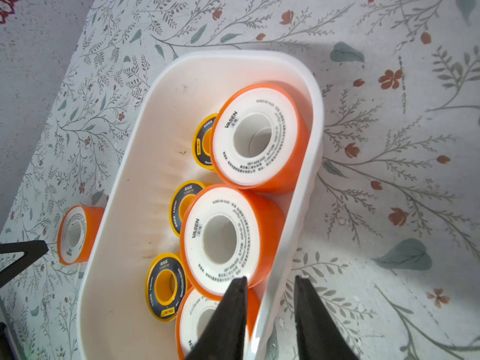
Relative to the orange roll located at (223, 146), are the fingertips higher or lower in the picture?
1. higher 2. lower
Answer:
2
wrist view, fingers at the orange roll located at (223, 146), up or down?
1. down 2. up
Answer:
2
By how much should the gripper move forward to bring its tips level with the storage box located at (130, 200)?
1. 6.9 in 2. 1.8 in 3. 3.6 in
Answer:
3
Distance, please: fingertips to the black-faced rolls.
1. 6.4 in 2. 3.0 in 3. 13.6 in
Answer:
1
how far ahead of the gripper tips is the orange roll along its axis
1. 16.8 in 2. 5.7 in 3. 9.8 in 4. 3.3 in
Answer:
4
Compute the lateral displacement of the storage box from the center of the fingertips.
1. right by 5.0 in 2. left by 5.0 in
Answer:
2
